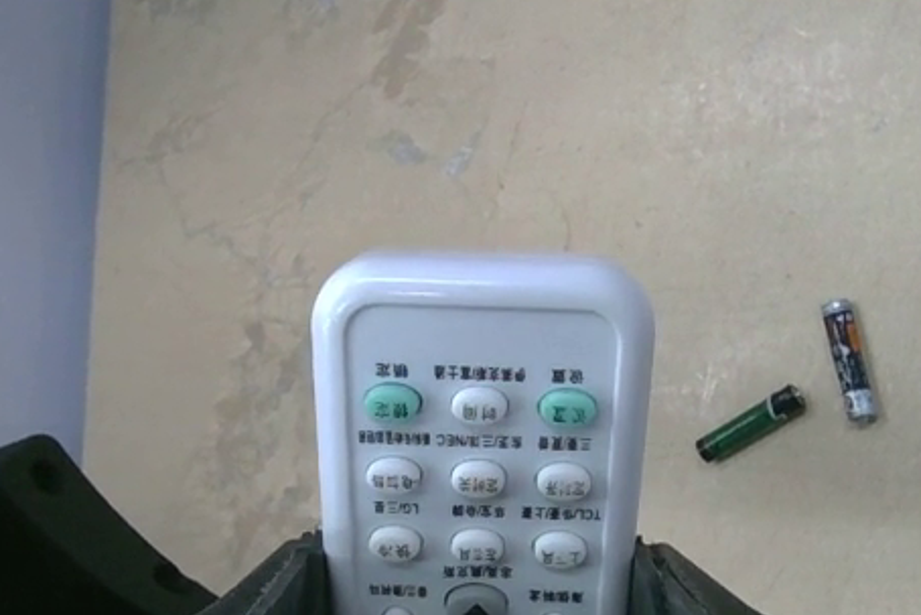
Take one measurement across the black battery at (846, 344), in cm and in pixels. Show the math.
True size: about 4.4 cm
Edge pixels: (835, 301), (867, 425)
Size in the image = sqrt((867 - 835)^2 + (425 - 301)^2) = 128 px
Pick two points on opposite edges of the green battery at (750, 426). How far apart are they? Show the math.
True size: about 4.4 cm
Edge pixels: (700, 456), (802, 395)
Size in the image = sqrt((802 - 700)^2 + (456 - 395)^2) = 119 px
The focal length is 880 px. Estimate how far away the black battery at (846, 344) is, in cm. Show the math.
Distance = focal length * true size / size in the image = 880 * 4.4 / 128 = 30.3 cm
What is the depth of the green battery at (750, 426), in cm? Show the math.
Distance = focal length * true size / size in the image = 880 * 4.4 / 119 = 32.5 cm
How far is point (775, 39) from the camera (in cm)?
33.2
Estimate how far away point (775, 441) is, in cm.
32.5
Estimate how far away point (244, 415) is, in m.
0.508
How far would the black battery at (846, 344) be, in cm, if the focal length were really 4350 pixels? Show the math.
Distance = focal length * true size / size in the image = 4350 * 4.4 / 128 = 149.5 cm
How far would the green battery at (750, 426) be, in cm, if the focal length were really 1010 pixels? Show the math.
Distance = focal length * true size / size in the image = 1010 * 4.4 / 119 = 37.3 cm
